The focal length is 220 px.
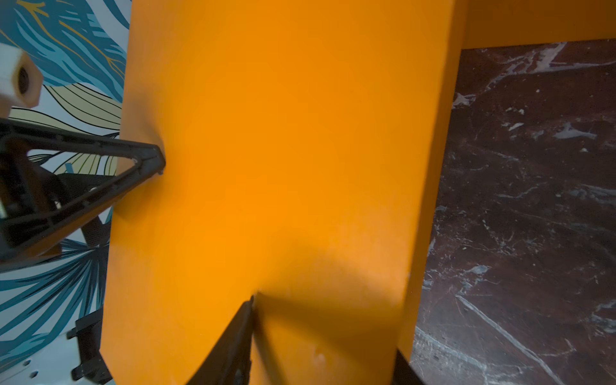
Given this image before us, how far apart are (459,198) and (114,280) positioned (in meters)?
0.346

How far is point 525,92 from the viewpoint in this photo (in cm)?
21.8

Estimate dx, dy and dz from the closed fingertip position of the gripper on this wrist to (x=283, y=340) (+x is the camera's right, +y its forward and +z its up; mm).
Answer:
(-8, -15, -2)

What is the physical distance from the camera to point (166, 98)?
0.149 metres

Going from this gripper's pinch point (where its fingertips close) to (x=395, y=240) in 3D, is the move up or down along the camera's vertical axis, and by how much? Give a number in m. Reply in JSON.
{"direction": "up", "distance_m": 0.038}

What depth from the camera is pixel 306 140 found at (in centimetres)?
7.5

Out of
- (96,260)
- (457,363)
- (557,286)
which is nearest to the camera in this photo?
(557,286)

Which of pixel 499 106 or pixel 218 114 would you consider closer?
pixel 218 114

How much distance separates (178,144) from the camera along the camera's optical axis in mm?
137

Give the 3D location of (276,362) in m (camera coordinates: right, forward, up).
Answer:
(-0.010, 0.081, -0.061)

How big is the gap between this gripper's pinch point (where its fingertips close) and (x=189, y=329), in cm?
7.0

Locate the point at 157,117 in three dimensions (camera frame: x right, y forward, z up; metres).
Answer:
(-0.105, 0.157, 0.049)

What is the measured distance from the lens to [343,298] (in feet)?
0.220

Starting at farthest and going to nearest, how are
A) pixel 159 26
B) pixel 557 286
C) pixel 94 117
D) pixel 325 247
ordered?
1. pixel 94 117
2. pixel 557 286
3. pixel 159 26
4. pixel 325 247

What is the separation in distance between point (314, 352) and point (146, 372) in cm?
15.1

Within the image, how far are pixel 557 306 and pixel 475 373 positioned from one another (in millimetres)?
91

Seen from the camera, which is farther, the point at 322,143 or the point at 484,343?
the point at 484,343

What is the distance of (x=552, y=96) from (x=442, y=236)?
160mm

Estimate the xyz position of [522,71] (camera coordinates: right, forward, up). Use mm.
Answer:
(225, 221, 112)

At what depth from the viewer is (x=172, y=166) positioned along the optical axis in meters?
0.141

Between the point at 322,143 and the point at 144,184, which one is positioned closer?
the point at 322,143

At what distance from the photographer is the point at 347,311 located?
2.61 inches

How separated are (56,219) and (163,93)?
0.303 feet

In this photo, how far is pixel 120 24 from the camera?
1.563 ft

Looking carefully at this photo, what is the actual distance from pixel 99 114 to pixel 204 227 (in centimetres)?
56.2

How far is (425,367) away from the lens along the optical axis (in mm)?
227

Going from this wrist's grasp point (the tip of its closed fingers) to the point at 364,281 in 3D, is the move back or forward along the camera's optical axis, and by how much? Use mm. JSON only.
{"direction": "back", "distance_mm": 32}
